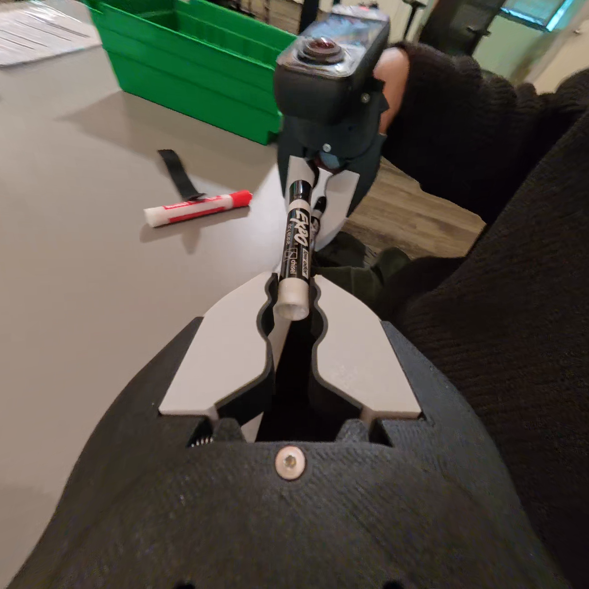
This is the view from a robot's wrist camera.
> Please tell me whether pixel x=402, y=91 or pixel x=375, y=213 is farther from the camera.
Pixel x=375, y=213.
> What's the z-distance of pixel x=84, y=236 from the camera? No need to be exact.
0.24 meters.
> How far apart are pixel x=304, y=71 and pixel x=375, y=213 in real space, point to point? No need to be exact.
1.63 meters.
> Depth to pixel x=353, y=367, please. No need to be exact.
0.08 meters.
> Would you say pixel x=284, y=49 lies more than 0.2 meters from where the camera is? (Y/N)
Y.
